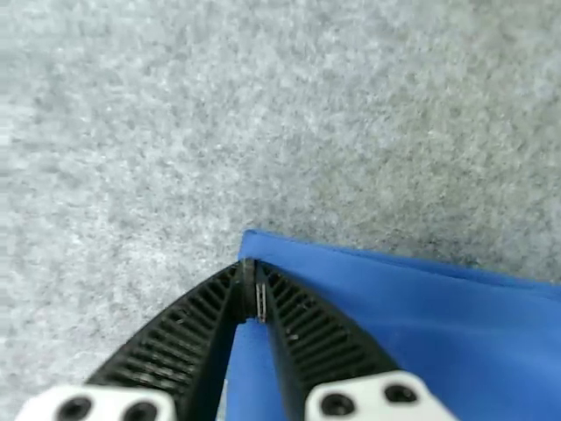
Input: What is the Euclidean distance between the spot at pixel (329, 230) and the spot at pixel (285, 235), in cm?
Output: 1.5
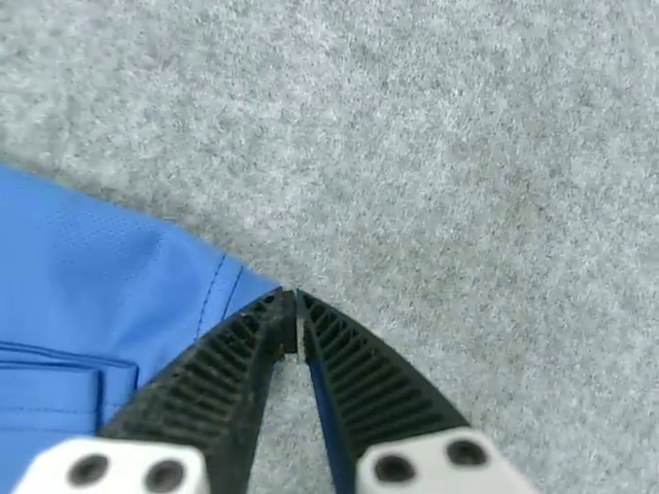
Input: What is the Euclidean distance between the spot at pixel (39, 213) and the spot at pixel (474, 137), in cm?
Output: 17.0
